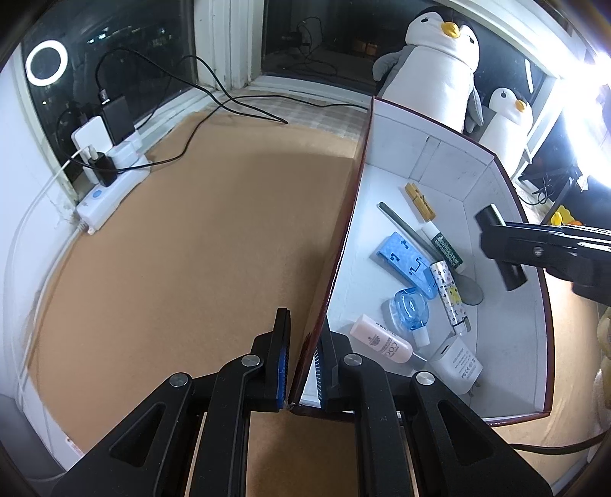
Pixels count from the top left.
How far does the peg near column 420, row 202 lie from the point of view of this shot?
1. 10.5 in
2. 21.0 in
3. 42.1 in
1
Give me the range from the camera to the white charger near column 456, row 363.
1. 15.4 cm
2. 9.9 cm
1
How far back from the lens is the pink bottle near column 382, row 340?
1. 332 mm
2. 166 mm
2
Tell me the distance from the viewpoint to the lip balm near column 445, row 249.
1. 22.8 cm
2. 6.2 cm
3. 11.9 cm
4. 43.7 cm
1
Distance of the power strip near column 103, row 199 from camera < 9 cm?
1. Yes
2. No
2
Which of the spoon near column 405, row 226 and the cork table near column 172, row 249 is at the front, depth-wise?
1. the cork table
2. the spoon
1
